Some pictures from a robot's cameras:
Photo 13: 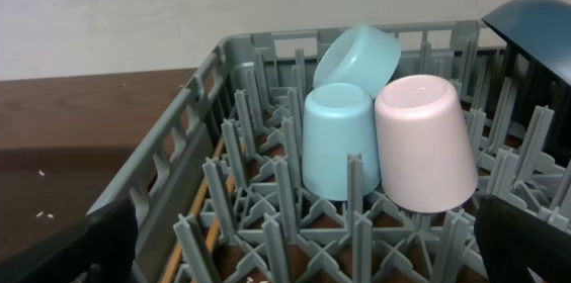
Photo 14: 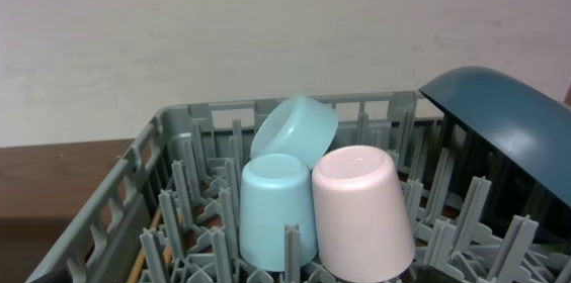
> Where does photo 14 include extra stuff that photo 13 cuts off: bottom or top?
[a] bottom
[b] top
b
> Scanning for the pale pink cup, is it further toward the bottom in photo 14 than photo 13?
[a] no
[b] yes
b
